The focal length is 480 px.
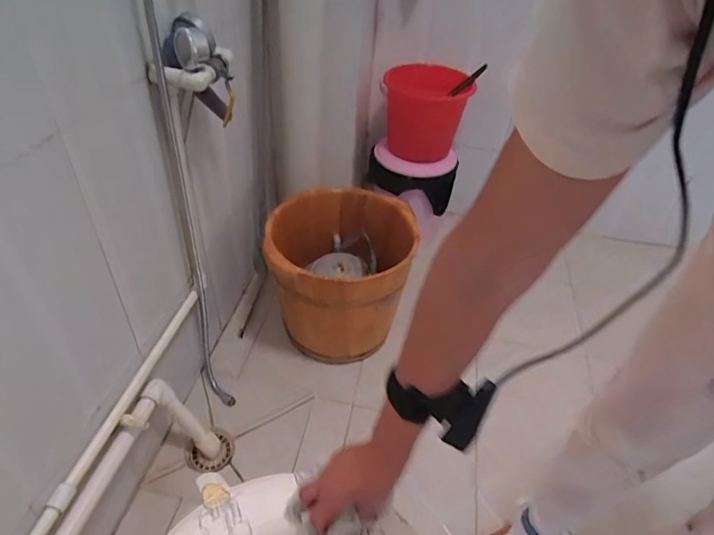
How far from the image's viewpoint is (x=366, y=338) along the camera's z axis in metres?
1.204

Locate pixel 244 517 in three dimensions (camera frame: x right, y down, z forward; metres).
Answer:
(-0.134, 0.297, 0.559)

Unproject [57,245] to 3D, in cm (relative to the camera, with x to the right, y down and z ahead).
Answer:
(-48.6, -3.5, 75.4)

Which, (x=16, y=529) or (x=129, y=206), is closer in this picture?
(x=16, y=529)

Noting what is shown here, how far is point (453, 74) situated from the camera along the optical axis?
1.494 m

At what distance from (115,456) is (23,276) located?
0.337 m

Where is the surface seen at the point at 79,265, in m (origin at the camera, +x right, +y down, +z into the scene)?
(-0.483, -0.003, 0.811)

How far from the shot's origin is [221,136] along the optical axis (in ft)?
4.217

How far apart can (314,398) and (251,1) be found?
958 millimetres

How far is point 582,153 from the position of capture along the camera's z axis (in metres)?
0.278

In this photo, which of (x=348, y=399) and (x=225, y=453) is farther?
(x=348, y=399)

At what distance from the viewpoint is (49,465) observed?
2.268ft

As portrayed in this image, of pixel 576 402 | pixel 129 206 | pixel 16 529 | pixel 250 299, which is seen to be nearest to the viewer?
pixel 16 529

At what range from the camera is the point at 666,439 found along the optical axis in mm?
605

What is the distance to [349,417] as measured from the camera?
44.14 inches

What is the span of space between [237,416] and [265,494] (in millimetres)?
529

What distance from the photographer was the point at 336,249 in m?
1.275

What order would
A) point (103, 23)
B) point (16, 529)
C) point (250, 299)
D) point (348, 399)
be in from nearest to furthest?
point (16, 529) < point (103, 23) < point (348, 399) < point (250, 299)

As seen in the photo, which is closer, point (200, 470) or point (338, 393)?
point (200, 470)

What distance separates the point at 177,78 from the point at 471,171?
0.964 meters

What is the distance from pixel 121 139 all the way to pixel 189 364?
535mm

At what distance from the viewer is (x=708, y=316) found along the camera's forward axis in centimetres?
52.1

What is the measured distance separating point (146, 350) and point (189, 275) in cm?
20.2
